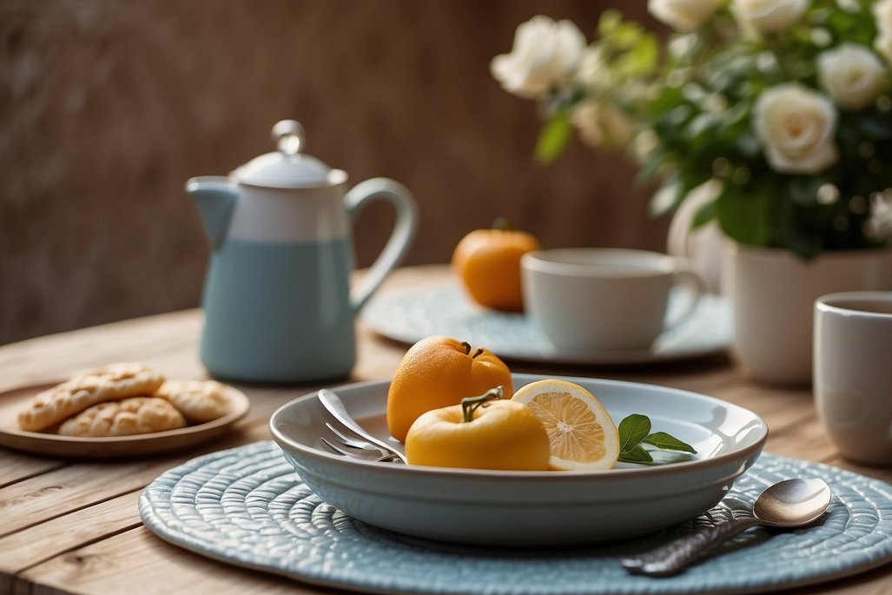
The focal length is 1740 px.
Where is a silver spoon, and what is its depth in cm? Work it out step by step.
Pixel: (765, 511)
Edges: (630, 572), (829, 488)
Apparent size = √((829 − 630)² + (572 − 488)²) = 216 px
True size ≈ 10.6 cm
Depth = focal length × true size / apparent size = 1740 × 10.6 / 216 = 85.4 cm
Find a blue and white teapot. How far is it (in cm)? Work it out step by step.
Pixel: (287, 263)
Edges: (265, 381), (302, 128)
Apparent size = √((302 − 265)² + (381 − 128)²) = 256 px
True size ≈ 16.8 cm
Depth = focal length × true size / apparent size = 1740 × 16.8 / 256 = 114.2 cm
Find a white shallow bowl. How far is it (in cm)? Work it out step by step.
Pixel: (528, 492)
Edges: (300, 475), (756, 459)
Apparent size = √((756 − 300)² + (475 − 459)²) = 456 px
True size ≈ 21.1 cm
Depth = focal length × true size / apparent size = 1740 × 21.1 / 456 = 80.5 cm
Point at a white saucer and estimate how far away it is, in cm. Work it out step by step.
Pixel: (527, 336)
Edges: (362, 314), (730, 342)
Apparent size = √((730 − 362)² + (342 − 314)²) = 369 px
True size ≈ 28.5 cm
Depth = focal length × true size / apparent size = 1740 × 28.5 / 369 = 134.4 cm
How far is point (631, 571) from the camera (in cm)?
79.5
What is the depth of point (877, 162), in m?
1.24
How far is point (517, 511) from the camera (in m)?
0.80
